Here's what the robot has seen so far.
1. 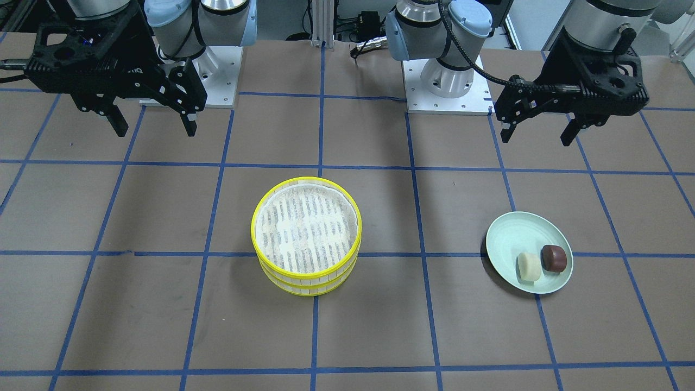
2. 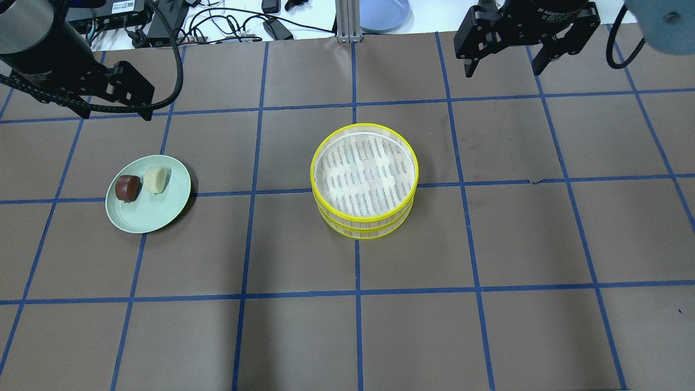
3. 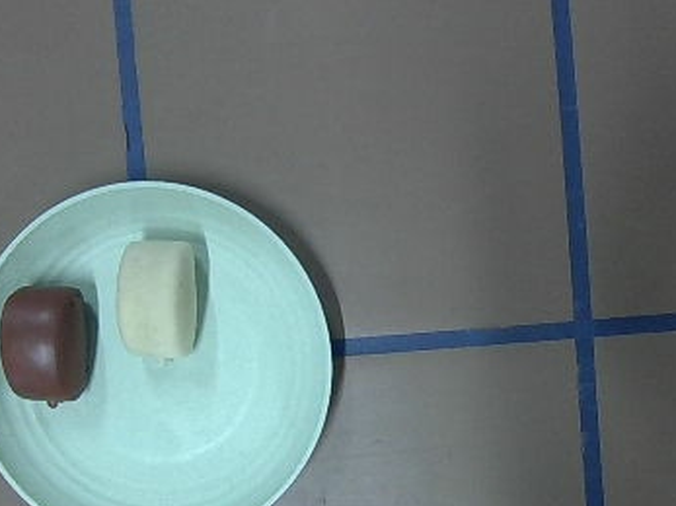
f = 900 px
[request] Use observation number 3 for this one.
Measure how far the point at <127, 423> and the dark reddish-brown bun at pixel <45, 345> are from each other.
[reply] Roughly 6.7 cm.
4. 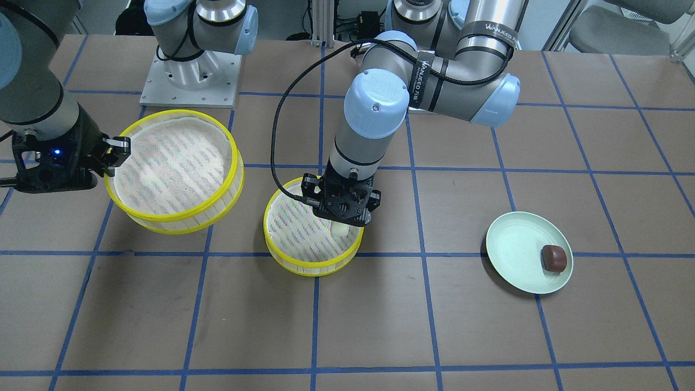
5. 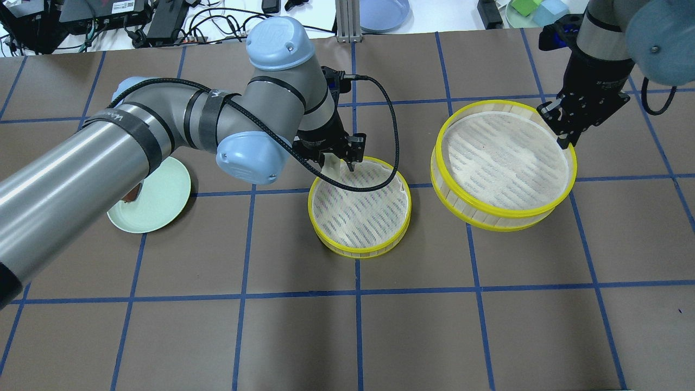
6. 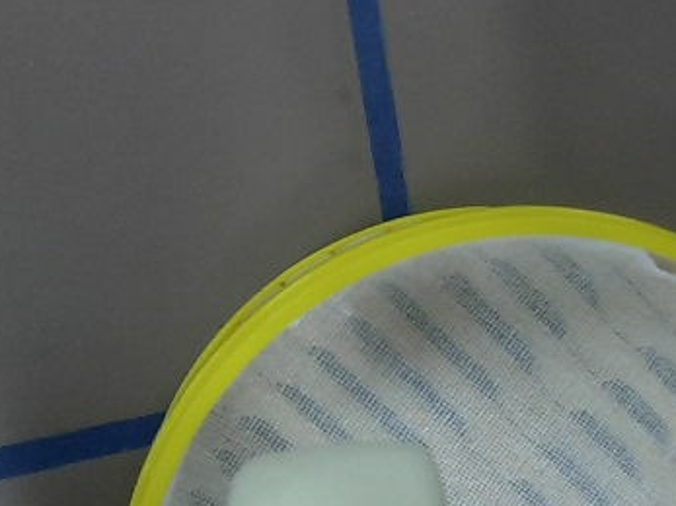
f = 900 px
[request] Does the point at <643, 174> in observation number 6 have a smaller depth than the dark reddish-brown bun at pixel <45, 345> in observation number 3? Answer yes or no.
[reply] Yes.
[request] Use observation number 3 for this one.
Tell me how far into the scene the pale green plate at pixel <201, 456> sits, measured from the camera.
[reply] Roughly 50.8 cm.
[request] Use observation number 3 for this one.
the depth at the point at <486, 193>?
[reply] Roughly 50.4 cm.
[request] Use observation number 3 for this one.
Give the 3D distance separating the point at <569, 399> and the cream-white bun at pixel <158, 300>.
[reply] Roughly 23.1 cm.
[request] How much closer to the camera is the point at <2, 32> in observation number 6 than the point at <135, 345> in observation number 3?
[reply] 20.4 cm.
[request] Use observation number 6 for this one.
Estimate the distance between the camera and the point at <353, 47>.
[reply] Roughly 28.9 cm.
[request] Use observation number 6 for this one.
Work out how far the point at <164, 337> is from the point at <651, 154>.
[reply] Roughly 17.0 cm.
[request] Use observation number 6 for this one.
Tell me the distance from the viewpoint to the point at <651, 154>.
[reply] Roughly 29.9 cm.
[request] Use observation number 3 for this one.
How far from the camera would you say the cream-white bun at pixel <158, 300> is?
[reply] Roughly 47.3 cm.
